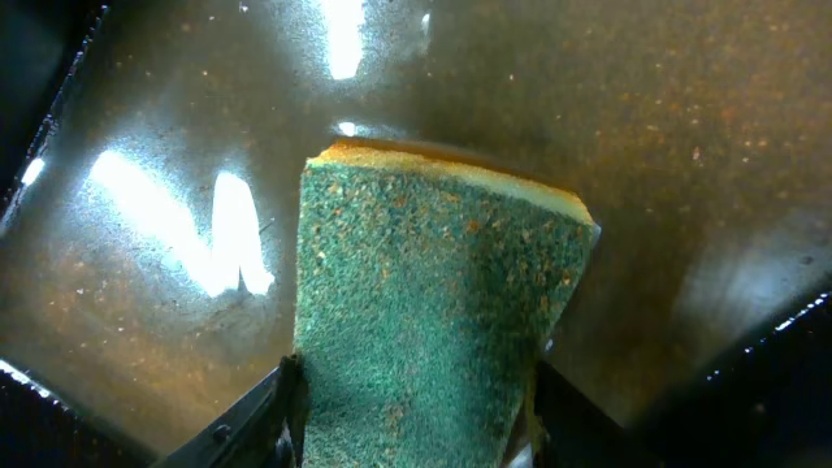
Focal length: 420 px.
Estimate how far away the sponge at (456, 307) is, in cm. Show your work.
Real size ≈ 5.7 cm
Endpoints: (298, 302), (561, 311)
Size in the image = √((561 − 298)² + (311 − 302)²) = 263 px
Distance = focal length × real size / size in the image = 420 × 5.7 / 263 = 9.1 cm
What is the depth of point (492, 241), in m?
0.085
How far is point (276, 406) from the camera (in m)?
0.077
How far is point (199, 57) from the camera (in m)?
0.097
